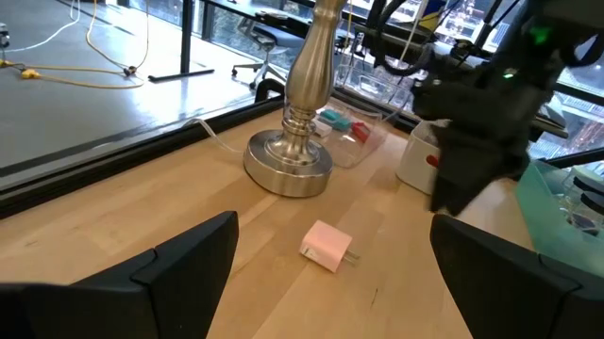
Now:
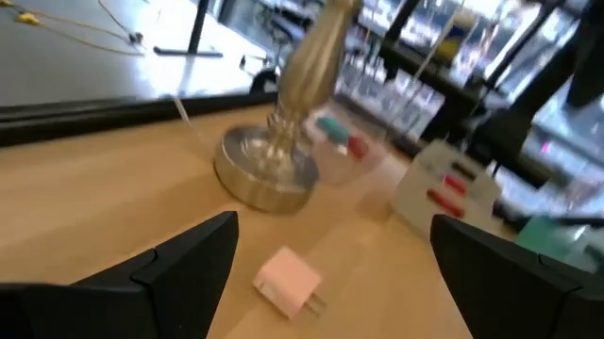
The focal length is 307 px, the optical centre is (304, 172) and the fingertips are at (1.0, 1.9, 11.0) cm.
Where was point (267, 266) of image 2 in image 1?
[307, 237]
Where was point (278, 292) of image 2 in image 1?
[320, 254]
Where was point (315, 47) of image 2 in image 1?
[311, 59]
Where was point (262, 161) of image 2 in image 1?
[284, 158]
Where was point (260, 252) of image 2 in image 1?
[299, 228]
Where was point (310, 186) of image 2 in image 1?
[327, 172]
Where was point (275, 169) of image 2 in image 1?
[295, 162]
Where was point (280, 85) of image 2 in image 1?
[287, 93]
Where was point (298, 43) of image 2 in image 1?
[291, 52]
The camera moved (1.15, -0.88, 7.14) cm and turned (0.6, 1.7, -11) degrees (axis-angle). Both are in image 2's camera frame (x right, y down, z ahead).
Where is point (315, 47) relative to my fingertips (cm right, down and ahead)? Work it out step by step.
Same point in image 1: (311, 59)
Lens distortion: small
Corrected for the turn = (311, 59) rotated by (-0.6, -1.7, 11) degrees = (323, 65)
Shift in y = 65 − 47 = 18 px
Pixels from centre = 65 − 172 = -107 px
Depth = (focal length × move down − pixels from centre × move ahead) ÷ shift = (307 × (-0.88) − (-107) × 7.14) ÷ 18 = (-270.16 − (-763.98)) ÷ 18 = 493.82 ÷ 18 = 27.4 cm
Right of the camera = (x − centre x) × depth ÷ focal length = (315 − 304) × 27.4 ÷ 307 = 1.0 cm
Down from the camera = (y − centre y) × depth ÷ focal length = (47 − 172) × 27.4 ÷ 307 = -11.2 cm
Offset = (right, down, depth) − fingertips = (1.0, -11.2, 27.4) − (1.0, 1.9, 11.0) = (0.0, -13.1, 16.4) cm
Between the fingers? no
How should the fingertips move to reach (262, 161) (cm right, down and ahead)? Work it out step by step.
Same point in image 1: (284, 158)
Lens distortion: small
Corrected for the turn = (284, 158) rotated by (-0.6, -1.7, 11) degrees = (278, 157)
Shift in x = 278 − 262 = 16 px
Pixels from centre = 278 − 304 = -26 px
Depth = (focal length × move right − pixels from centre × move ahead) ÷ shift = (307 × 1.15 − (-26) × 7.14) ÷ 16 = (353.05 − (-185.64)) ÷ 16 = 538.69 ÷ 16 = 33.7 cm
Right of the camera = (x − centre x) × depth ÷ focal length = (262 − 304) × 33.7 ÷ 307 = -4.6 cm
Down from the camera = (y − centre y) × depth ÷ focal length = (161 − 172) × 33.7 ÷ 307 = -1.2 cm
Offset = (right, down, depth) − fingertips = (-4.6, -1.2, 33.7) − (1.0, 1.9, 11.0) = (-5.6, -3.1, 22.7) cm
Between the fingers? no
